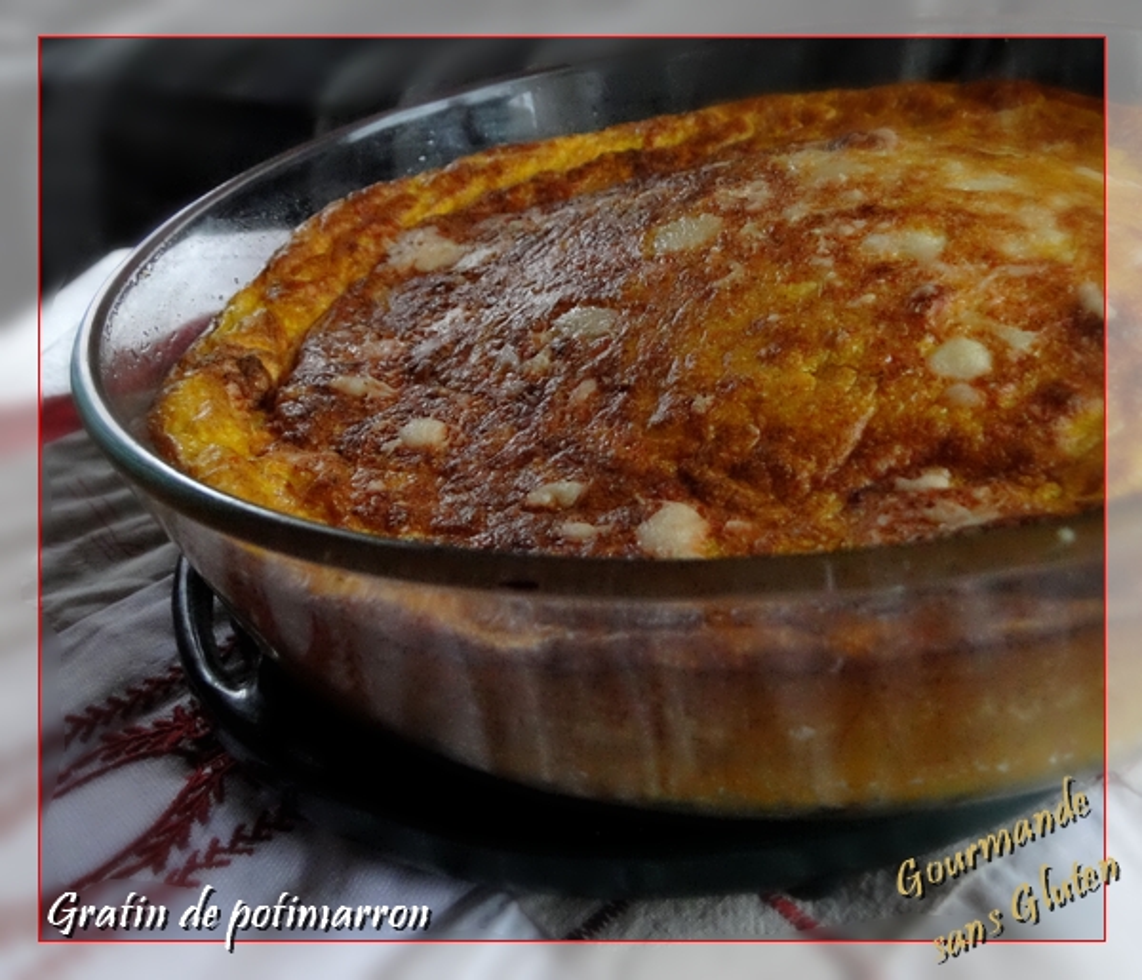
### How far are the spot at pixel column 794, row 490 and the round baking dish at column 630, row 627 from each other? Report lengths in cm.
7.0 cm

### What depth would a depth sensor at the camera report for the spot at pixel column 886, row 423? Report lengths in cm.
41.0 cm

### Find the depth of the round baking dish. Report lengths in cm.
34.9 cm

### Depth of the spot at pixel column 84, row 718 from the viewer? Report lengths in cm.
44.7 cm

